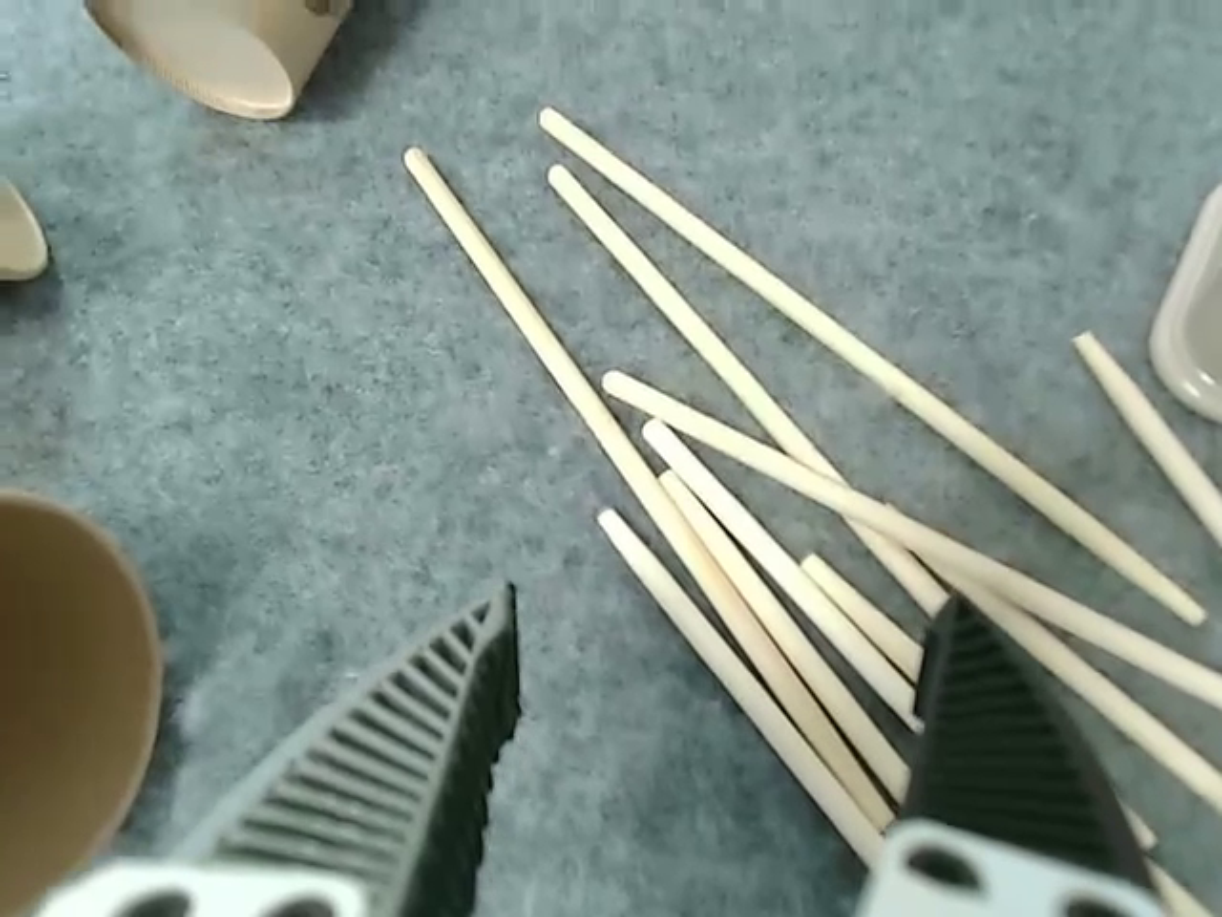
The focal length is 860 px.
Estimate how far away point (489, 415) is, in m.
0.20
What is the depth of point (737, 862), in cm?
16.0
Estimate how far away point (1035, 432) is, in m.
0.19
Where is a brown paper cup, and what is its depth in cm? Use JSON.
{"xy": [79, 631], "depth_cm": 16.4}
